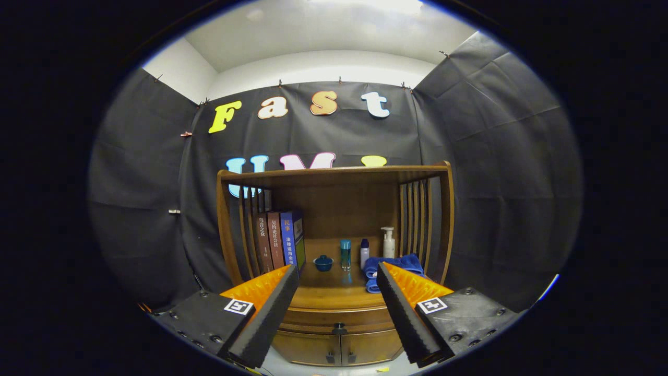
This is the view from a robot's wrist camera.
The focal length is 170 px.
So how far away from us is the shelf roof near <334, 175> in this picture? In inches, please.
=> 14.7
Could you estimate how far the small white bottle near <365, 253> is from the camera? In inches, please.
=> 22.4
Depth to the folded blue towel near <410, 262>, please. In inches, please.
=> 17.8
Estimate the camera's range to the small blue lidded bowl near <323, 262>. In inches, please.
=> 22.2
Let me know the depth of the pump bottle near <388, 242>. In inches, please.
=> 22.8
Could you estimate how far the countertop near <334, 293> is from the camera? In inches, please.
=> 16.2
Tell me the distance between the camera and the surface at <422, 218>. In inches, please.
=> 18.4
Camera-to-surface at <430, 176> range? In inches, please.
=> 16.4
